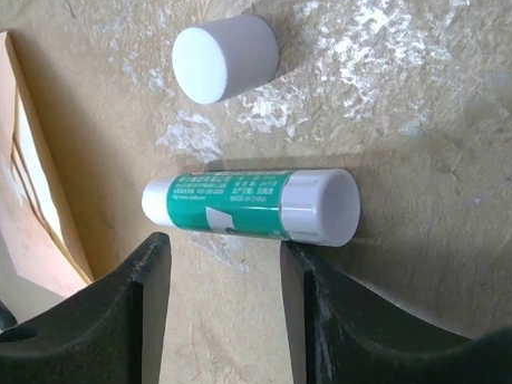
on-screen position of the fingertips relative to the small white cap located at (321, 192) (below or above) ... below
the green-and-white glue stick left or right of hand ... right
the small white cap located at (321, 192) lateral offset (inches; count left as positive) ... -1
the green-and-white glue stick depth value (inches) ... 5
